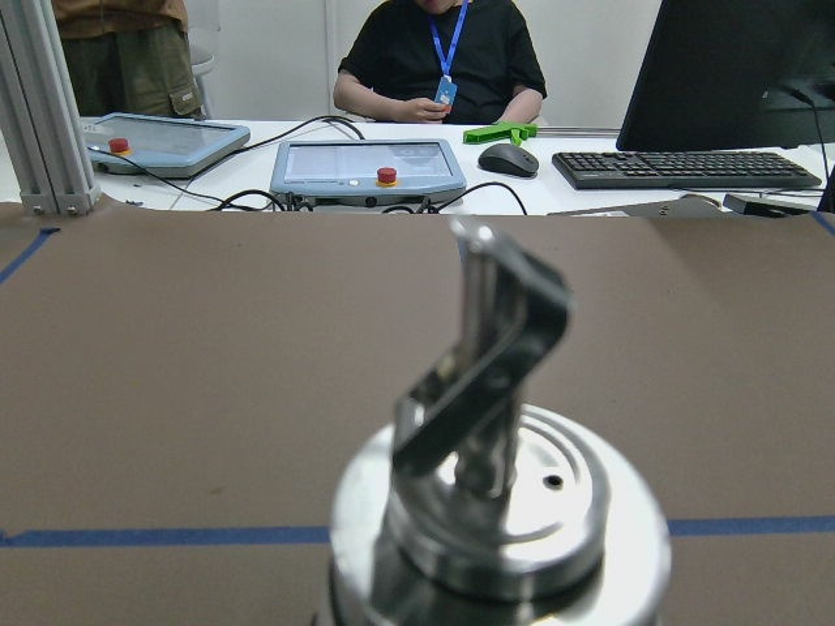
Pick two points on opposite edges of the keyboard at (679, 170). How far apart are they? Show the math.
Physical span ≈ 44.6 cm
Endpoints: (559, 170), (805, 170)
Span in pixels = 805 - 559 = 246 px
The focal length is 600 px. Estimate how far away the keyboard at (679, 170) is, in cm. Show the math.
Distance = focal length · physical span / span in pixels = 600 · 44.6 / 246 = 108.8 cm
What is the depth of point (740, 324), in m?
0.495
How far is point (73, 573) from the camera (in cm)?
28.8
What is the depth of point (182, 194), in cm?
91.5
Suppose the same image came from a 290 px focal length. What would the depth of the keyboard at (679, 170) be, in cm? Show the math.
Distance = focal length · physical span / span in pixels = 290 · 44.6 / 246 = 52.6 cm
